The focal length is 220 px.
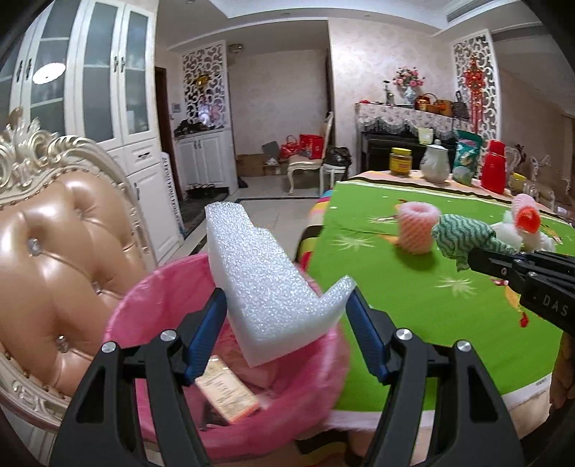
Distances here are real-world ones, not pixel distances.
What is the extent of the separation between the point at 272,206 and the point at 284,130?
1.877 metres

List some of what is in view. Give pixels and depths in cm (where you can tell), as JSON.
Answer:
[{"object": "bin", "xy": [151, 305], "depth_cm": 22.7}, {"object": "tan tufted chair", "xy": [54, 252]}]

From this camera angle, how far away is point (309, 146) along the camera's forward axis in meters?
2.693

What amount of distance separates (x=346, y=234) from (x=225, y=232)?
0.995 ft

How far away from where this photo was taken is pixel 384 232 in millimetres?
382

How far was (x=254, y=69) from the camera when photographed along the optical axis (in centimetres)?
317.5

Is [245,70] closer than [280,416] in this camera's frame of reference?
No

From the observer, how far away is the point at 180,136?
2.752 metres

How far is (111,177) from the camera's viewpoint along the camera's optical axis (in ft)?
1.240

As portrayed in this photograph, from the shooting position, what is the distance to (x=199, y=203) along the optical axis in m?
2.891

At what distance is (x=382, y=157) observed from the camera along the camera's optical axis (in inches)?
81.79

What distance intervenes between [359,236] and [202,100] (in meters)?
3.432

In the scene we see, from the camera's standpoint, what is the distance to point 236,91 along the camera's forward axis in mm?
3436

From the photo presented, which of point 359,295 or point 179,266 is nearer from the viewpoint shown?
point 359,295

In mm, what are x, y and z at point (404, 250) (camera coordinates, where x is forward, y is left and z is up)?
(328, -194, -24)

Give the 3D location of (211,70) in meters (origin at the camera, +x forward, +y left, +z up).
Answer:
(2.487, 1.125, 2.469)

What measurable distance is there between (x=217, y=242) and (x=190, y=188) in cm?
343.1
